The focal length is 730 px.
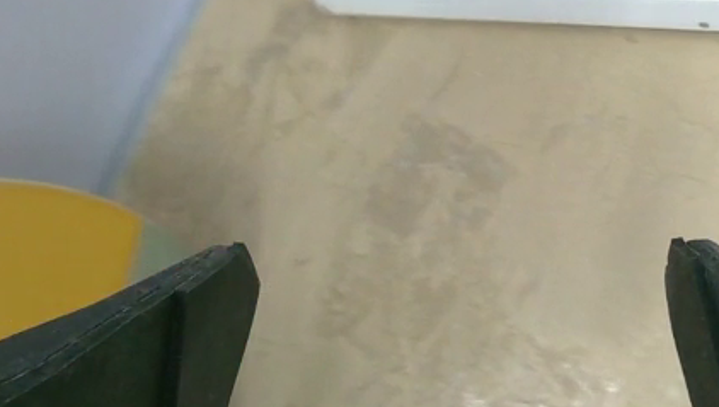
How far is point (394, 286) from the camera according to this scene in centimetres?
43.1

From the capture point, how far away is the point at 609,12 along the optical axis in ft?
1.235

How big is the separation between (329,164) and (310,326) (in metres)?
0.100

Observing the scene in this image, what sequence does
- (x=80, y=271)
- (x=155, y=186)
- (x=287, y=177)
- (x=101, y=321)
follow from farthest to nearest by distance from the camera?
(x=155, y=186) > (x=287, y=177) > (x=80, y=271) > (x=101, y=321)

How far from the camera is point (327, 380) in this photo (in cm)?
44.4

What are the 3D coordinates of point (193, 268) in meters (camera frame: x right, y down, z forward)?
(-0.028, 0.011, 0.136)

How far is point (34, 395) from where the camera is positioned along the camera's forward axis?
93 millimetres

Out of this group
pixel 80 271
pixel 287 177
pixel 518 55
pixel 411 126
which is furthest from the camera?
pixel 287 177

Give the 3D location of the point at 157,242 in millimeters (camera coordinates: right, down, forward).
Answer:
(-104, 20, 418)

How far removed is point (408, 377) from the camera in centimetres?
41.5

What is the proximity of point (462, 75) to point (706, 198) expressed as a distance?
16.2cm

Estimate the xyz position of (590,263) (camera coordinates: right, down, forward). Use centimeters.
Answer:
(11.9, 3.1, 36.9)

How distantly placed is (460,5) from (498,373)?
0.213 metres

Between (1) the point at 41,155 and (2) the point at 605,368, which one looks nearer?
(2) the point at 605,368

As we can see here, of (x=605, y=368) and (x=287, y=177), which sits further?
(x=287, y=177)

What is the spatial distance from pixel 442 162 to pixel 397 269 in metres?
0.067

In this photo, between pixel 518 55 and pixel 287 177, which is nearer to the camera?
pixel 518 55

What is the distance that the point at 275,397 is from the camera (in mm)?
461

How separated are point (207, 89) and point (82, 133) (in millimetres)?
100

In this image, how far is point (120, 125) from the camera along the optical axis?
59.5 cm

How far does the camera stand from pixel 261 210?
497mm

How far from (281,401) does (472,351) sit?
0.126m

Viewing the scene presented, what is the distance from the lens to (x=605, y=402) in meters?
0.352
